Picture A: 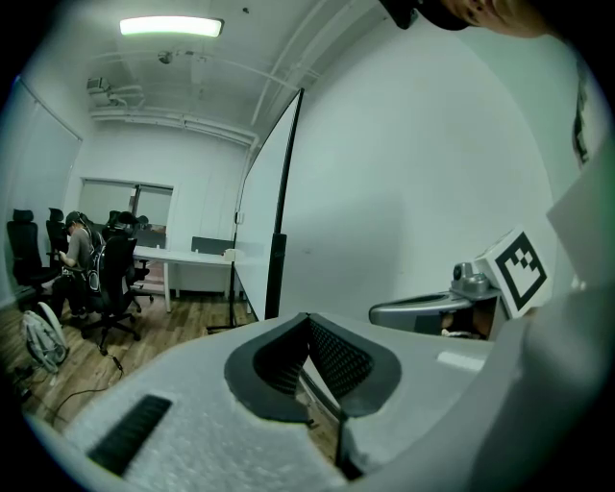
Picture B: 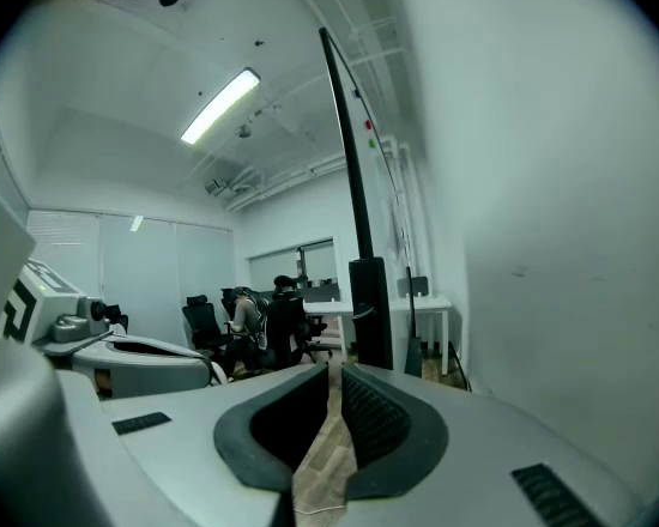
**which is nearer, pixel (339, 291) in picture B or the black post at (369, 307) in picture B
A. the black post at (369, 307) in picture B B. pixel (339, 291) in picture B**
A

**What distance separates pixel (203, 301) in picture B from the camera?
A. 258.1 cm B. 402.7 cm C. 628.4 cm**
A

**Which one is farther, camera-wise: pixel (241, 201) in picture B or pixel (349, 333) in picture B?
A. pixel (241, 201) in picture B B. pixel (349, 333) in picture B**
A

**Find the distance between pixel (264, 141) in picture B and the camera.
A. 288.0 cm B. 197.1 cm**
A

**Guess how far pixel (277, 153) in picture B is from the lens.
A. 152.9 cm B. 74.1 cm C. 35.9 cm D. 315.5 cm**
D

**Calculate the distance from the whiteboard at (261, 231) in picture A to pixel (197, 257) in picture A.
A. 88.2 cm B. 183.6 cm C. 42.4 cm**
B

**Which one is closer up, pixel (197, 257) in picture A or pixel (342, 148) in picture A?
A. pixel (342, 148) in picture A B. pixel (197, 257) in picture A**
A

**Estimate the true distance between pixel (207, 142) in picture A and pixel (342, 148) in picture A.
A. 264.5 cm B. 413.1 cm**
A

